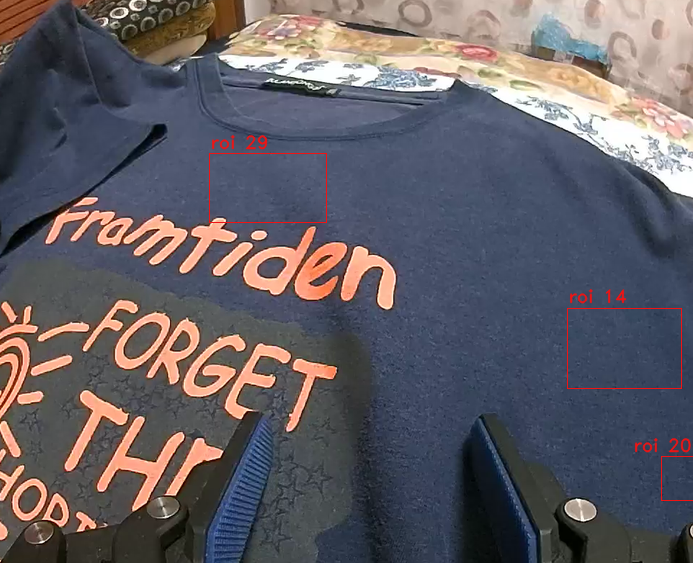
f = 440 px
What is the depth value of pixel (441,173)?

205 millimetres

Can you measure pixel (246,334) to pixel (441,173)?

119 millimetres

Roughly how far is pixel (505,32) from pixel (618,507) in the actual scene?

2109 millimetres

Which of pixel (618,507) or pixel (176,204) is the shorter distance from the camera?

pixel (618,507)

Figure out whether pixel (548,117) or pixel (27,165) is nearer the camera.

pixel (27,165)

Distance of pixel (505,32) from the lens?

1704 millimetres

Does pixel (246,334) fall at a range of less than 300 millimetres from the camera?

yes

